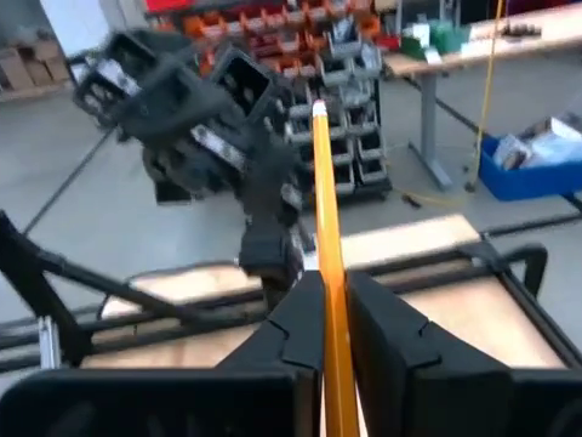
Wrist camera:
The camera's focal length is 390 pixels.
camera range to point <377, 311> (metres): 0.078
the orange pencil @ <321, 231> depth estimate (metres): 0.117
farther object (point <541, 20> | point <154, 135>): point <541, 20>
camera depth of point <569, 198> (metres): 2.108
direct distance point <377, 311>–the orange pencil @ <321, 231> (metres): 0.042
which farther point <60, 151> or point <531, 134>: point <60, 151>
